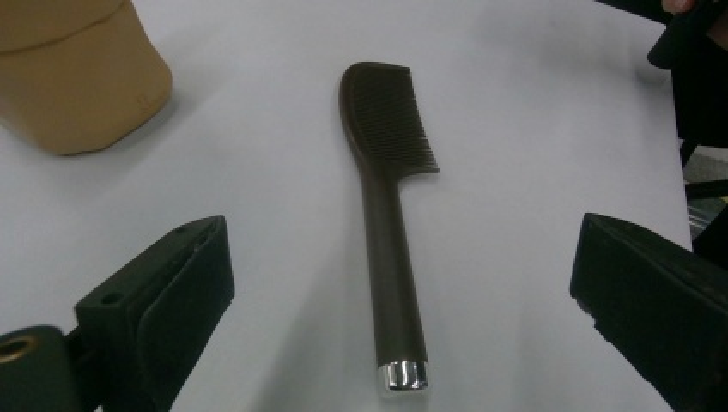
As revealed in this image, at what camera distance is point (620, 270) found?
7.8 cm

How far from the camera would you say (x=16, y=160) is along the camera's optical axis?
18.0 cm

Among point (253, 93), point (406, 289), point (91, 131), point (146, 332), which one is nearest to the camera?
point (146, 332)

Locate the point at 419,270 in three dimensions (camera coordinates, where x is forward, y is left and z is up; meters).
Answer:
(0.180, -0.027, -0.031)

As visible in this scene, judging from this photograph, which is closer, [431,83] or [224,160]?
[224,160]

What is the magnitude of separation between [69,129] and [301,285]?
5.14 inches

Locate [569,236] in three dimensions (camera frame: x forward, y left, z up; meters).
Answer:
(0.207, -0.114, -0.017)

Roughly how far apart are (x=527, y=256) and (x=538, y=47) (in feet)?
0.725

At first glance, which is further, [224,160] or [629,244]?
[224,160]

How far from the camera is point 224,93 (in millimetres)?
230

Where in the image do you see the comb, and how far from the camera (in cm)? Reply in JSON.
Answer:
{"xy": [387, 224], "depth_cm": 17.3}

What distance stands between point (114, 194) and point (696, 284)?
0.695 ft

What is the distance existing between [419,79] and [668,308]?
0.759ft

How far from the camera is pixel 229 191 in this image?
7.46 inches

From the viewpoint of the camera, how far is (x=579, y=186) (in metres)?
0.230

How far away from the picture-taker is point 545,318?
0.575 ft

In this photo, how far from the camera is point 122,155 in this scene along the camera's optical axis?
192 mm

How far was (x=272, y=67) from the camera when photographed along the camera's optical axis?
0.828ft
